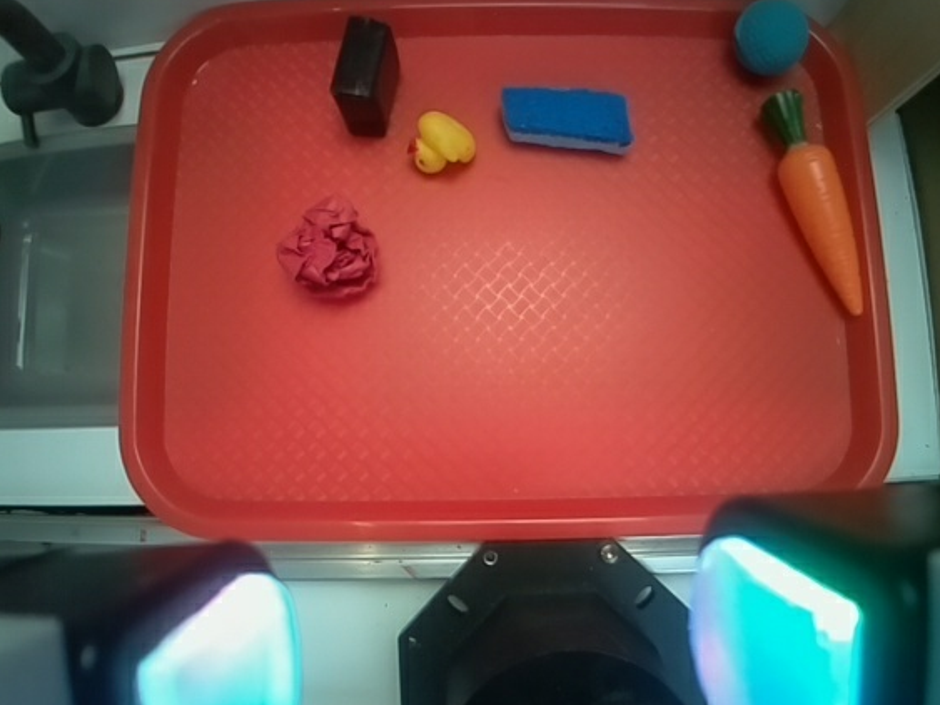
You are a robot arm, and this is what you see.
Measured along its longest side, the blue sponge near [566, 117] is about 69 millimeters.
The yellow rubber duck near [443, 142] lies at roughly 281 millimeters from the camera.
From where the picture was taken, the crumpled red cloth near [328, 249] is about 257 millimeters away.
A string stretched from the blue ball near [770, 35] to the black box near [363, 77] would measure 220 millimeters.
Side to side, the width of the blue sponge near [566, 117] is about 30 millimeters.
